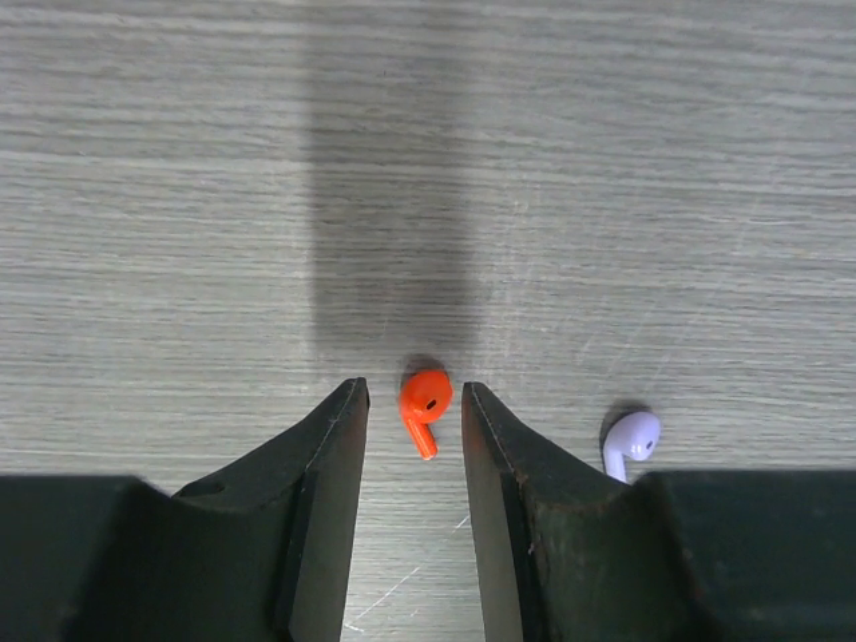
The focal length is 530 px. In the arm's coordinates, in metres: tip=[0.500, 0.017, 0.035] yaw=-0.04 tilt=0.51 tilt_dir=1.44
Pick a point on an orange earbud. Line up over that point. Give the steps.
Orange earbud: pixel (425, 393)
Where the gripper would land: (411, 364)
Gap right in the image ≈ 0.004 m
Gap up in the image ≈ -0.007 m
Image right, in the arm's axes = (cos(yaw), sin(yaw)) = (cos(-0.04), sin(-0.04)) = (0.999, -0.040)
Image up, in the arm's axes = (-sin(yaw), cos(yaw)) = (0.040, 0.999)
Move = gap right · image right + gap up · image up = 0.004 · (0.999, -0.040) + (-0.007) · (0.040, 0.999) = (0.004, -0.007) m
Goal = tip + move = (0.500, 0.017) + (0.004, -0.007) = (0.504, 0.010) m
Distance to move = √(0.004² + (-0.007)²) = 0.008 m
Lined up to begin with (within 0.02 m)? 0.008 < 0.02, so yes
